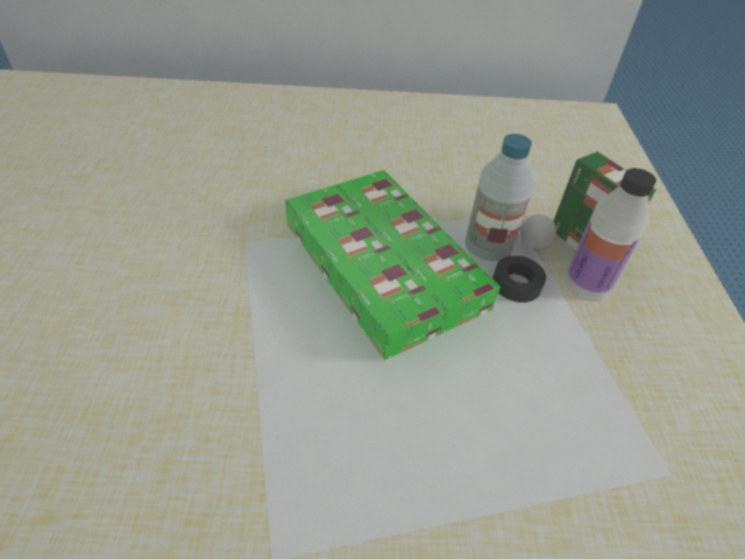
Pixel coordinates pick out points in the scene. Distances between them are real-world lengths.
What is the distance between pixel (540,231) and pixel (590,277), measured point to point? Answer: 8 centimetres.
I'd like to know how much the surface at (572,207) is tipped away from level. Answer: 90 degrees.
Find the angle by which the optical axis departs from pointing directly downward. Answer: 44 degrees.
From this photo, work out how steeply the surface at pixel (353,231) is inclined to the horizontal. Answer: 0 degrees.
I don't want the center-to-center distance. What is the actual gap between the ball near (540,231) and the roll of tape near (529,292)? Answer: 3 centimetres.
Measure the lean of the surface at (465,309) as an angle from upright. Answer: 1 degree.
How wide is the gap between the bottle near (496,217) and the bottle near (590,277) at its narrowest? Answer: 7 centimetres.
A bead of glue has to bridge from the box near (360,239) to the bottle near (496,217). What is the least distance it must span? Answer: 4 centimetres.
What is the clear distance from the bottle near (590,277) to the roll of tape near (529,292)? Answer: 3 centimetres.
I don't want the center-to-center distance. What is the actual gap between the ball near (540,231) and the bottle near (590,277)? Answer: 4 centimetres.
